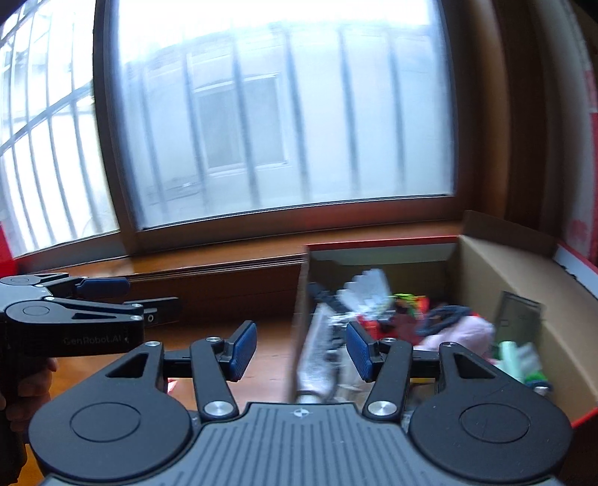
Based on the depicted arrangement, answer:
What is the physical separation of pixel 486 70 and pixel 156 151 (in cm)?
70.0

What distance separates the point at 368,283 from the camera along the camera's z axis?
11.43 inches

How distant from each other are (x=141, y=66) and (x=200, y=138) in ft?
0.793

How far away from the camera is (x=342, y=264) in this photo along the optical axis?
391 millimetres

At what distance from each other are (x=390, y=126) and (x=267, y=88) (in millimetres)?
280

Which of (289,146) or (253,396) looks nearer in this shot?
(253,396)

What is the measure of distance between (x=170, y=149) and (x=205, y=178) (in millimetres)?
110

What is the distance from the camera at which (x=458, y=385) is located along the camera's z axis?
60 mm

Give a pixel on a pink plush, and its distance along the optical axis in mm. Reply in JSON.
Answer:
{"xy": [464, 333], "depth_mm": 173}

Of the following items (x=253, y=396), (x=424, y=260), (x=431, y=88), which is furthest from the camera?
(x=431, y=88)

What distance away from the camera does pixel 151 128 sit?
50.3 centimetres

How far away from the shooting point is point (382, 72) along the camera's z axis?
0.478m

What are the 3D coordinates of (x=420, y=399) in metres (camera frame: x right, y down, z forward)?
(0.088, 0.103, 0.176)

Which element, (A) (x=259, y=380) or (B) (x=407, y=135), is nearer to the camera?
(A) (x=259, y=380)

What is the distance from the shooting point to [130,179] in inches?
18.19

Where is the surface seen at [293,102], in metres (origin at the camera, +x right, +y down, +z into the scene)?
(-0.018, -0.337, 0.520)

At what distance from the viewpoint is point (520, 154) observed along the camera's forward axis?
0.338m

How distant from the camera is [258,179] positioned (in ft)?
1.936
